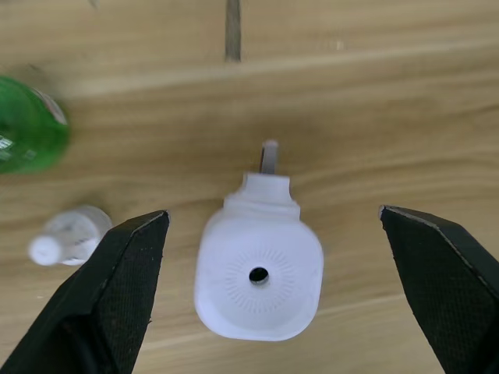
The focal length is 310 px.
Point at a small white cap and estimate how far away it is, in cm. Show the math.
Location: (45, 248)
Edge pixels: (29, 250), (63, 250)
Size in pixels = 63 - 29 = 34 px
Real size ~ 1.5 cm
Depth = focal length * real size / size in pixels = 310 * 1.5 / 34 = 13.7 cm
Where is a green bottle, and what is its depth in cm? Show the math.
Location: (33, 124)
Edge pixels: (34, 89), (34, 171)
Size in pixels = 171 - 89 = 82 px
Real size ~ 3.8 cm
Depth = focal length * real size / size in pixels = 310 * 3.8 / 82 = 14.4 cm
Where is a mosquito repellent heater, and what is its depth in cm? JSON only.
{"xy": [259, 274], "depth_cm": 12.1}
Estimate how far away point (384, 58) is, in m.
0.174
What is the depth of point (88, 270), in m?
0.064
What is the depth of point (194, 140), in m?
0.167
